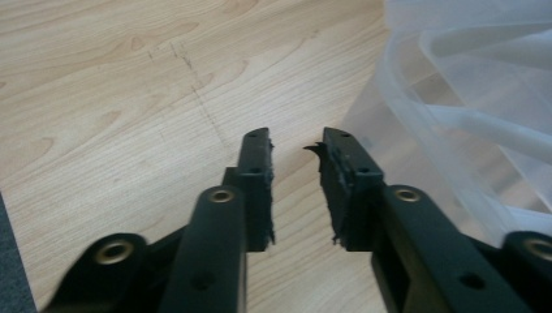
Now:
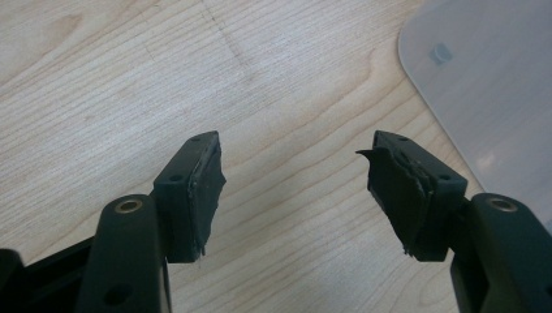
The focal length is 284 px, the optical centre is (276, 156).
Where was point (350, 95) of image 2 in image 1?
[300, 170]
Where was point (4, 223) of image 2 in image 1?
[48, 253]
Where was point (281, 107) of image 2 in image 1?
hidden
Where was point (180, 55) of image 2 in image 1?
[183, 139]
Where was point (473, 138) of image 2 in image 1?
hidden
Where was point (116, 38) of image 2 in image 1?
[141, 127]
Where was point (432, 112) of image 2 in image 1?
hidden
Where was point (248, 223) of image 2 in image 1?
hidden
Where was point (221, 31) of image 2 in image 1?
[213, 124]
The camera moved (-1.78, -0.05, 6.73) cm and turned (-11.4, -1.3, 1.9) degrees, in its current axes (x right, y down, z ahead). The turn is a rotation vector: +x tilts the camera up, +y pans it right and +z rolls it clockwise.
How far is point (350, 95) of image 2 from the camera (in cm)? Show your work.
Same point in image 1: (300, 170)
Lens distortion: small
Corrected for the turn = (300, 170) rotated by (11.4, 1.3, -1.9) degrees = (306, 112)
Parallax in x = 306 - 350 = -44 px
Pixels from centre = 306 - 276 = 30 px
Depth = (focal length · move right - pixels from centre · move ahead) / parallax = (284 · (-1.78) - 30 · 6.73) / (-44) = (-505.52 - 201.9) / (-44) = -707.42 / (-44) = 16.1 cm
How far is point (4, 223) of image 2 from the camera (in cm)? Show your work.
Same point in image 1: (48, 253)
Lens distortion: small
Corrected for the turn = (48, 253) rotated by (11.4, 1.3, -1.9) degrees = (71, 199)
Parallax in x = 71 - 4 = 67 px
Pixels from centre = 71 - 276 = -205 px
Depth = (focal length · move right - pixels from centre · move ahead) / parallax = (284 · (-1.78) - (-205) · 6.73) / 67 = (-505.52 - (-1379.65)) / 67 = 874.13 / 67 = 13.0 cm
